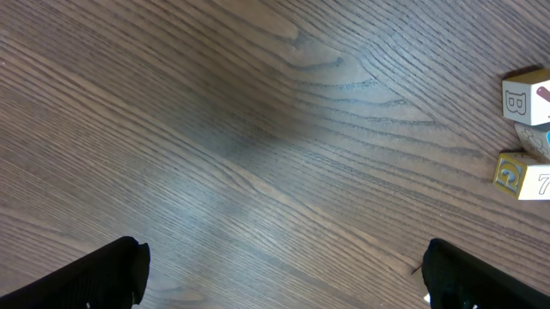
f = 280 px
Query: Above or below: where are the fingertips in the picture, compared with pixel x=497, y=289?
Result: above
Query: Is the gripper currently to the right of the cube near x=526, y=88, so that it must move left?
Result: nope
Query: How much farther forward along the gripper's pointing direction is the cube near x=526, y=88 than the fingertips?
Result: 4.8in
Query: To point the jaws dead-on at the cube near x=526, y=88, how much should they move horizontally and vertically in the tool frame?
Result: right 6.9in / up 1.2in
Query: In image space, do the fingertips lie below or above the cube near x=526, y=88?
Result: below
